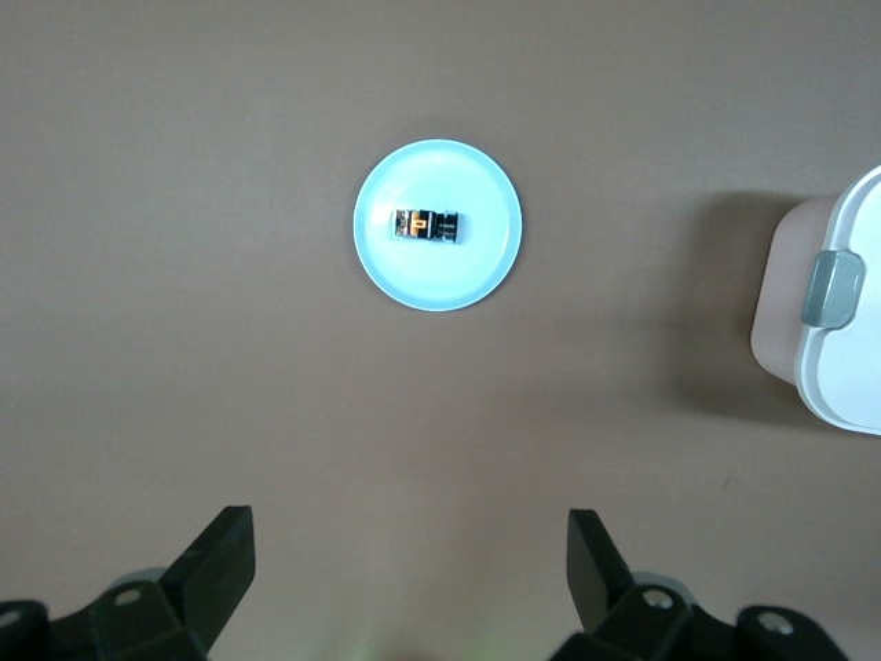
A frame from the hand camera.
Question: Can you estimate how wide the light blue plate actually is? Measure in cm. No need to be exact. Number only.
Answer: 18

